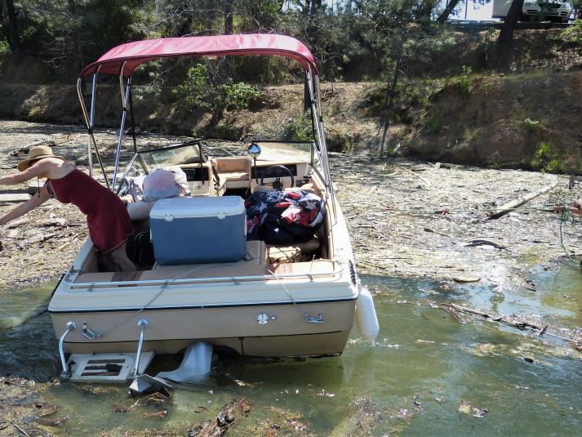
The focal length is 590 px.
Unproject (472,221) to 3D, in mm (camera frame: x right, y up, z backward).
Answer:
(2835, -51, -9178)

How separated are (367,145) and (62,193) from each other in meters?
12.4

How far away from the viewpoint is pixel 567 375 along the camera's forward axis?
4.63m

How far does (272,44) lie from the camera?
5566 millimetres

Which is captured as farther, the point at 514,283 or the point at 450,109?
the point at 450,109

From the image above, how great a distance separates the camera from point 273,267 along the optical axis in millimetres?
4731

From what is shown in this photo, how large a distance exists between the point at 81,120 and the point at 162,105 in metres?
4.35

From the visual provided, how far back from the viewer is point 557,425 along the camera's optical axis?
3.97 metres

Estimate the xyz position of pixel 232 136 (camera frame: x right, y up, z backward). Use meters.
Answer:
(-1.90, 2.68, -19.39)

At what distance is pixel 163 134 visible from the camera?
20828 millimetres

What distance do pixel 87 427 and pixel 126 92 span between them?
16.9ft

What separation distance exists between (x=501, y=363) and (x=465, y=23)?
20.3 m

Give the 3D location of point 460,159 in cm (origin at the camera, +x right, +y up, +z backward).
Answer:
(434, 150, -1501)

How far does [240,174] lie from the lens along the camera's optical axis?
309 inches

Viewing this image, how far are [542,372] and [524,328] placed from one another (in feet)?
2.86

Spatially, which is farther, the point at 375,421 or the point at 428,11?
the point at 428,11

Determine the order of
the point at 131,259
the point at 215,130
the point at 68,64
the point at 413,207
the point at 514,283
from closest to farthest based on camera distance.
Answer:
the point at 131,259 < the point at 514,283 < the point at 413,207 < the point at 215,130 < the point at 68,64

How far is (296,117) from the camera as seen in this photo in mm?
18569

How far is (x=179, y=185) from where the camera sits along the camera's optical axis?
5.55m

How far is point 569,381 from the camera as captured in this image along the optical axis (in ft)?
14.9

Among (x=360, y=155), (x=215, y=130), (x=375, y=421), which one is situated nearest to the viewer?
(x=375, y=421)

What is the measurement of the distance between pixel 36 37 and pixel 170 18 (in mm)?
16576

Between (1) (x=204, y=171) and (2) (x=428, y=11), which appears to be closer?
(1) (x=204, y=171)
